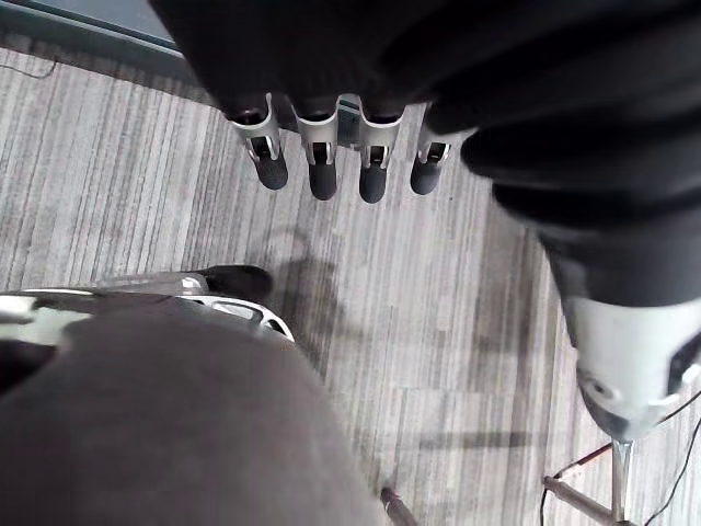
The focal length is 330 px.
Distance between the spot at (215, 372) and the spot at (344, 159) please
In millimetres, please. About 548 mm.
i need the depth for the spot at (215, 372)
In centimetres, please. That's 12.3 cm.
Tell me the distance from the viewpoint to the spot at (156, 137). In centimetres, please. 51.4 cm.
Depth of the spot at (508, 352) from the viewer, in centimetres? 69.9 cm or so.
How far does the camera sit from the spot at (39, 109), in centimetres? The camera is 46.6 cm from the spot at (39, 109).
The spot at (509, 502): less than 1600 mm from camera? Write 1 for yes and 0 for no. 1
